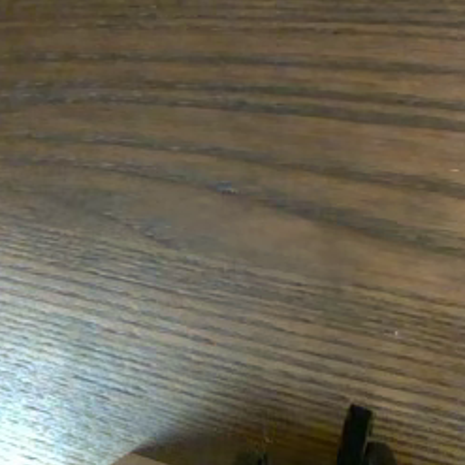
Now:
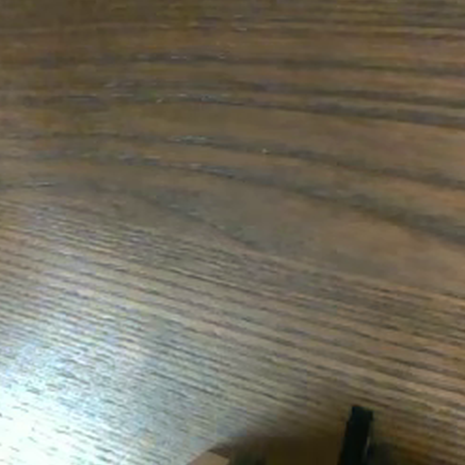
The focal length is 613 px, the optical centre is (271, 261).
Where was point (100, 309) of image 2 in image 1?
[19, 314]
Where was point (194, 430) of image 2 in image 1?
[117, 432]
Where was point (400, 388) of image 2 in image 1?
[316, 381]
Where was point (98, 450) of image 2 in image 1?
[23, 458]
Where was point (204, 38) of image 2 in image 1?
[112, 36]
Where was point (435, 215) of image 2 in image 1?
[343, 208]
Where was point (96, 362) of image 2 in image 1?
[17, 368]
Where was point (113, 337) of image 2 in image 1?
[33, 342]
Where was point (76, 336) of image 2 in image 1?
out of view
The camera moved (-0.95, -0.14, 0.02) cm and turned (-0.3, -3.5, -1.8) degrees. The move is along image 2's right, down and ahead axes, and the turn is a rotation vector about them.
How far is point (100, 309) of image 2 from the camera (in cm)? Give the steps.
Match in image 1: (19, 314)
Lens distortion: small
Without the rotation = (19, 314) rotated by (0.3, 3.5, 1.8) degrees = (60, 302)
Parallax in x = 60 - 100 = -40 px
Pixels from centre = 60 - 271 = -211 px
Depth = (focal length * move right - pixels from centre * move ahead) / parallax = (613 * (-0.95) - (-211) * 0.02) / (-40) = (-582.35 - (-4.22)) / (-40) = -578.13 / (-40) = 14.5 cm
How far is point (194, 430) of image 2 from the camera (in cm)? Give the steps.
Match in image 1: (117, 432)
Lens distortion: small
Without the rotation = (117, 432) rotated by (0.3, 3.5, 1.8) degrees = (151, 422)
Parallax in x = 151 - 194 = -43 px
Pixels from centre = 151 - 271 = -120 px
Depth = (focal length * move right - pixels from centre * move ahead) / parallax = (613 * (-0.95) - (-120) * 0.02) / (-43) = (-582.35 - (-2.4)) / (-43) = -579.95 / (-43) = 13.5 cm
